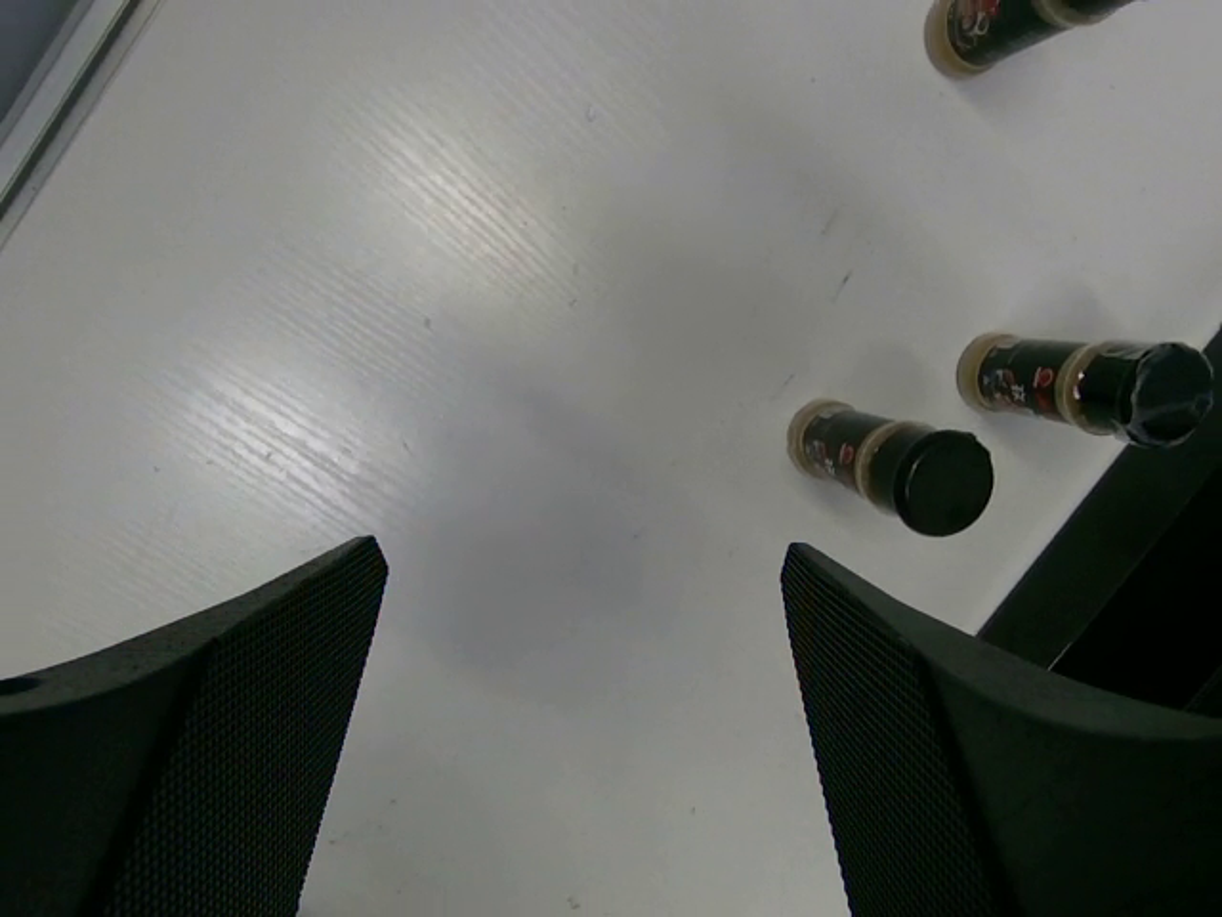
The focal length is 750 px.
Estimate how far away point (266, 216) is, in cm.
30.8
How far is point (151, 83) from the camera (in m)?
0.292
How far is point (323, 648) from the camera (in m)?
0.121
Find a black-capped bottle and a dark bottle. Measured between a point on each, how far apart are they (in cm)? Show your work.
Black-capped bottle: pixel (969, 33), depth ~ 31.6 cm
Dark bottle: pixel (927, 476), depth ~ 27.0 cm
Difference in the image plane ~ 19.3 cm
Depth difference = 31.6 - 27.0 = 4.6 cm
Straight-line distance = sqrt(difference in the image plane**2 + depth difference**2) = sqrt(19.3**2 + 4.6**2) = 19.8 cm
